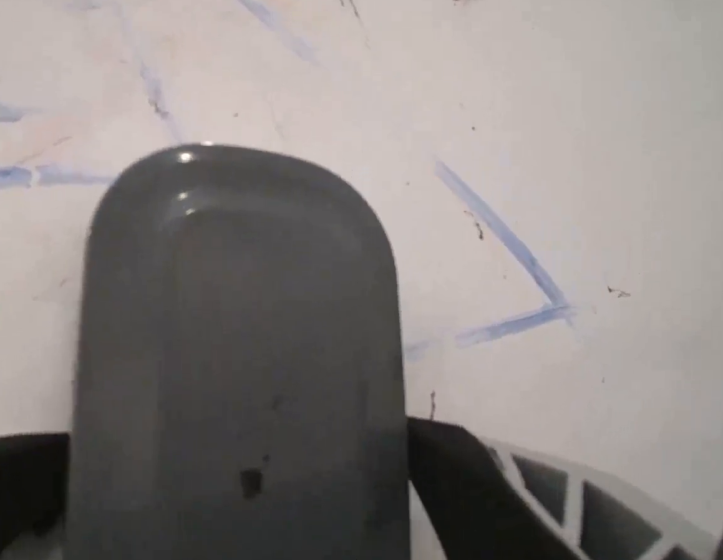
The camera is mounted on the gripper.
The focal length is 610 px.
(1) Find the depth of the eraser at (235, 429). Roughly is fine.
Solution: 0.09 m or so.
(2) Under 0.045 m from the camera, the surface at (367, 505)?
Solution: no
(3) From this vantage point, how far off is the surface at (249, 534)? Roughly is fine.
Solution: The surface at (249, 534) sits about 0.09 m away.
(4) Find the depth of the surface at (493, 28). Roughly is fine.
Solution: 0.18 m, roughly.
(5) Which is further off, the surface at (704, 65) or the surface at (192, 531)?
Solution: The more distant is the surface at (704, 65).
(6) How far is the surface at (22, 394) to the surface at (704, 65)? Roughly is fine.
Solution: Somewhere around 0.26 m.
